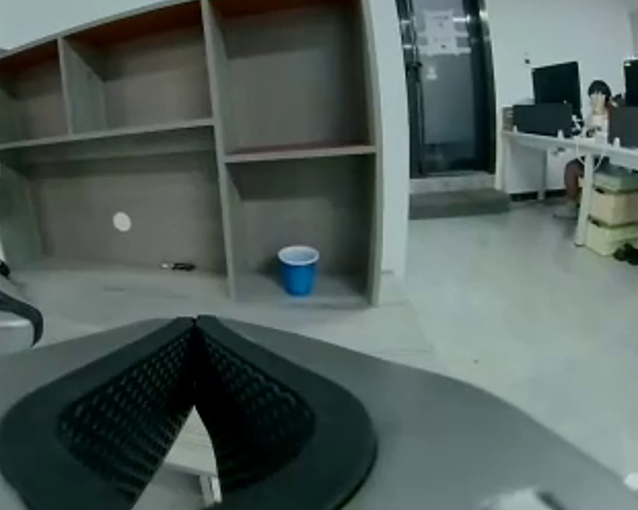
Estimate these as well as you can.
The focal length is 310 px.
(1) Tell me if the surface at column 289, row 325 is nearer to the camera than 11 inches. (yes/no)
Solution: no
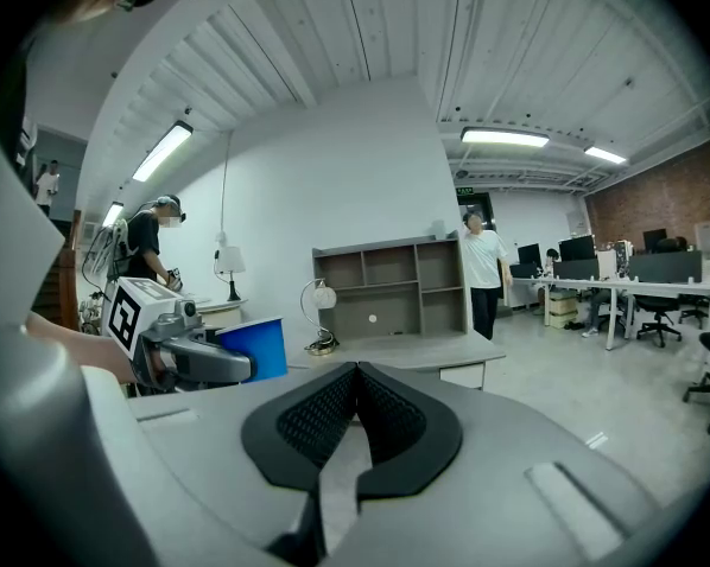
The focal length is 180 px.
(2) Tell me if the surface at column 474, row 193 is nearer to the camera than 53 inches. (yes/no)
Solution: no
